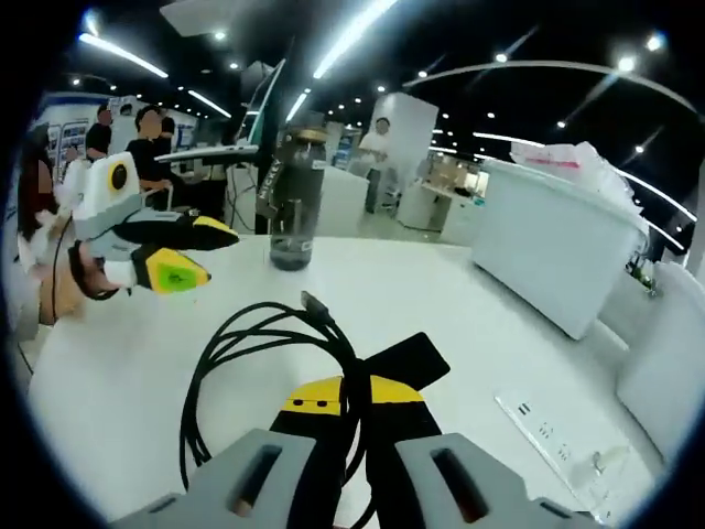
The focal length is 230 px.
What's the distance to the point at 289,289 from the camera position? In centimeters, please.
Around 32.1 cm.
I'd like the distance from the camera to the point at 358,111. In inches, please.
That's 184.8 in.
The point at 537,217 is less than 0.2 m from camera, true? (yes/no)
no
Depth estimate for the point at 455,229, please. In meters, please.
2.652 m or so.
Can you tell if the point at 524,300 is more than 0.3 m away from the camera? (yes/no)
yes
